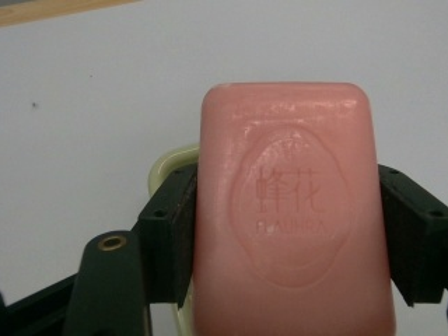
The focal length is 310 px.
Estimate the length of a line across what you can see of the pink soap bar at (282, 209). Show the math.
Physical size ≈ 5.0 cm
Edge pixels: (198, 209), (381, 209)
Size in pixels = 381 - 198 = 183 px
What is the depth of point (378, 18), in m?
0.28
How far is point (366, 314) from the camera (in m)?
0.07
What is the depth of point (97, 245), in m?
0.07
